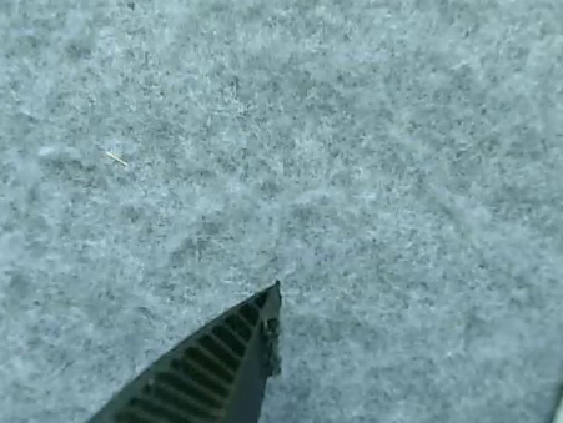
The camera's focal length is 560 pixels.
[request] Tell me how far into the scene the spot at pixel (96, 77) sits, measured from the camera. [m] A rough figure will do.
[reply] Close to 0.14 m.
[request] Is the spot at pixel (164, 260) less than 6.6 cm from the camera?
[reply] No
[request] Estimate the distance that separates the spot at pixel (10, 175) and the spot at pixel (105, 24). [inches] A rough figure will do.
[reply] Roughly 2 in in a straight line.
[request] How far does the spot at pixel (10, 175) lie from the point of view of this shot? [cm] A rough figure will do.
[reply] That's 15 cm.
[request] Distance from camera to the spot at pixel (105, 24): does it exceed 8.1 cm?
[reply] Yes
